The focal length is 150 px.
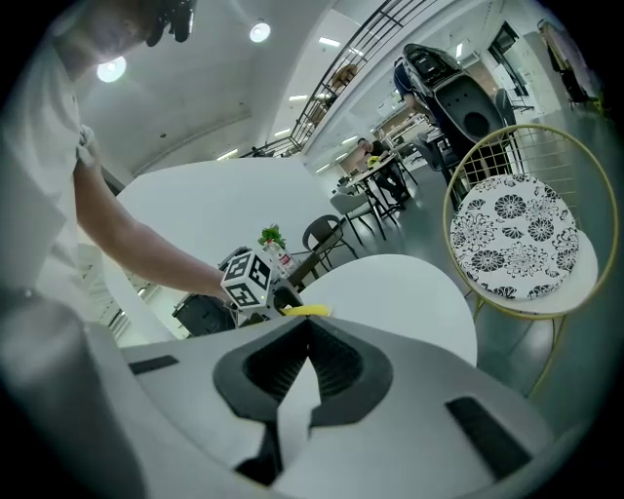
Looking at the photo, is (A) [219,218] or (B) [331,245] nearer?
(B) [331,245]

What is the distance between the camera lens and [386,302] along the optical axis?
246 mm

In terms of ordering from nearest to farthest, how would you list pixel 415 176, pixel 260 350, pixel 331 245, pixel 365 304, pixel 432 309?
pixel 260 350 → pixel 432 309 → pixel 365 304 → pixel 331 245 → pixel 415 176

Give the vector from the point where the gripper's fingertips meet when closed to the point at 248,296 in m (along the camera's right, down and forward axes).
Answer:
(-0.101, 0.035, 0.127)

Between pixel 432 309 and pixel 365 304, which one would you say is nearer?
pixel 432 309

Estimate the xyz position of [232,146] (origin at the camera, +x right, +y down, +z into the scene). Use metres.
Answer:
(-2.697, -3.374, 4.140)

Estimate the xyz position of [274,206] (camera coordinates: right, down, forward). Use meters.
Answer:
(-0.735, -0.778, 2.831)

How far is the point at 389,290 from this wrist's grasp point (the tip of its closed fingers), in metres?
0.227

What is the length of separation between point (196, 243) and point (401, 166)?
13.508 ft

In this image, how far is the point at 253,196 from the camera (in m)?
2.681

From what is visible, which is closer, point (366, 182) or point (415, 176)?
point (366, 182)

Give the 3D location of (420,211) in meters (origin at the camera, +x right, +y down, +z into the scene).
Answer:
(1.458, -0.444, 1.684)

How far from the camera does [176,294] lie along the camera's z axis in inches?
78.64

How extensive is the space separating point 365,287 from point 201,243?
2.743 meters

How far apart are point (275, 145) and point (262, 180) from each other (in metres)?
3.240

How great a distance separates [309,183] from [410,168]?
9.052ft

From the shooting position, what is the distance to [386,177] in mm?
2253

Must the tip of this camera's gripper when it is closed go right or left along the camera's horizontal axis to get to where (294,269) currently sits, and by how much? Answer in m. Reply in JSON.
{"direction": "left", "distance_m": 0.090}

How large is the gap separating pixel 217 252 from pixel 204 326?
1.188 meters

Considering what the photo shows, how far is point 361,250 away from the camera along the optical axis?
1.989m

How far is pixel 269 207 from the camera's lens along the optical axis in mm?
2780

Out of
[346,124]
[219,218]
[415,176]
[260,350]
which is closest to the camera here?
[260,350]

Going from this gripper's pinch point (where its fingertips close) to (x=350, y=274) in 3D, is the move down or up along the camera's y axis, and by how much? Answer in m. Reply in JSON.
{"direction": "down", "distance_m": 0.030}

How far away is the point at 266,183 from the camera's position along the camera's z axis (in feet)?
9.393

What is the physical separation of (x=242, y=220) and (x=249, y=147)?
381.8cm

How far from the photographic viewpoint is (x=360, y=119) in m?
3.227

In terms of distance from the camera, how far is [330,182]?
4.729 m
